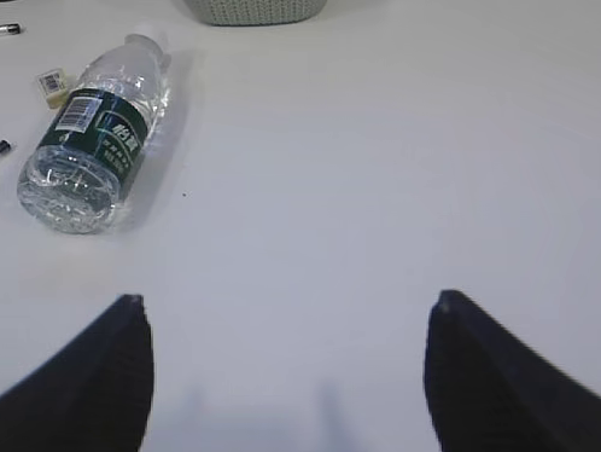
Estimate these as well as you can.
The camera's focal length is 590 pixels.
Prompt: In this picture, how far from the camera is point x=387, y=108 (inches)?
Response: 17.9 in

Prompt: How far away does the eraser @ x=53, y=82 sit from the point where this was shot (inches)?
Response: 18.6 in

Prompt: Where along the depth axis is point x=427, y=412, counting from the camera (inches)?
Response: 12.8 in

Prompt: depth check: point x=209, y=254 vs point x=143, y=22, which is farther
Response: point x=143, y=22

